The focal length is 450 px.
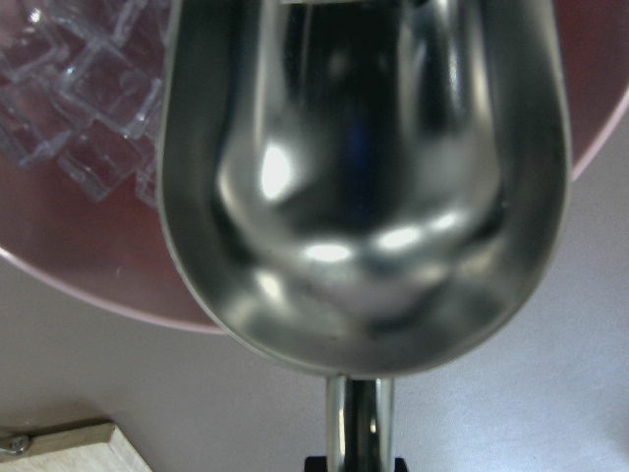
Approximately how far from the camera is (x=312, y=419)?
0.331 metres

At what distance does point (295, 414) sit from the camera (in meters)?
0.327

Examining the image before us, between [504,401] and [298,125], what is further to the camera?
[504,401]

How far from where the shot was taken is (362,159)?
0.147m

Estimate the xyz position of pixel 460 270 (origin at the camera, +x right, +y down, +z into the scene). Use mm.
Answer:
(46, 12, 146)

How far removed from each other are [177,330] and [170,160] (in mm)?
162

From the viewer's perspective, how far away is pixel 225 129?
0.148 metres

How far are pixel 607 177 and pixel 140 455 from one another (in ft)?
1.179

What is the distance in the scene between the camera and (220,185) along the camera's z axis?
0.480 feet

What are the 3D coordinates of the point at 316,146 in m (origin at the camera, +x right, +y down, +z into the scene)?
(0.000, -0.029, 0.147)

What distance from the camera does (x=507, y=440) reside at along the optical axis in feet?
1.191

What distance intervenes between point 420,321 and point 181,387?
21.7 cm

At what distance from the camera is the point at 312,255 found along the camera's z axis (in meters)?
0.146

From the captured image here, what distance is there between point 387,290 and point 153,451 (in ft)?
0.920

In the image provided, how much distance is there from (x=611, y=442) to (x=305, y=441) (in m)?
0.257

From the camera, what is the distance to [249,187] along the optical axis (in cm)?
14.8

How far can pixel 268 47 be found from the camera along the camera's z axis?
14.6 cm

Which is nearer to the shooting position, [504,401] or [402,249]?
[402,249]

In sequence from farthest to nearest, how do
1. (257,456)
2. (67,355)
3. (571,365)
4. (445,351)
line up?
(257,456), (571,365), (67,355), (445,351)

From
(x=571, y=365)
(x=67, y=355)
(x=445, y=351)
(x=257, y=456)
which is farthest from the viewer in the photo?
(x=257, y=456)

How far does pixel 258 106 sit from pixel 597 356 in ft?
0.994

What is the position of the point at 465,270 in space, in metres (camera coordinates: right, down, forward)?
(0.048, 0.012, 0.146)

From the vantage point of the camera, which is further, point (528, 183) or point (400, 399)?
point (400, 399)
